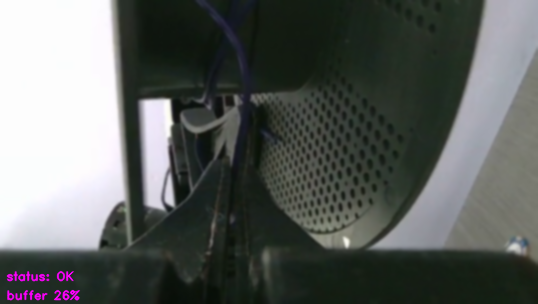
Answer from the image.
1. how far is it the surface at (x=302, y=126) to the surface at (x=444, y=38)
0.080 meters
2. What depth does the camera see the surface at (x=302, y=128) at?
0.172 meters
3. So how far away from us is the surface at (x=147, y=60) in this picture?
0.137 meters
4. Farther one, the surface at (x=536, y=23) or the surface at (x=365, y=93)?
the surface at (x=536, y=23)
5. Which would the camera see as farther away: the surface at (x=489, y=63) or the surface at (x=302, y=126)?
the surface at (x=489, y=63)
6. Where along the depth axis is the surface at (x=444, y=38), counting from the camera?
0.098 meters
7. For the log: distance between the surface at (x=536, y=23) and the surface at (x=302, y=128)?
0.572 meters
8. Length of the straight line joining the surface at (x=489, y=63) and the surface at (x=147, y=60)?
0.601 meters
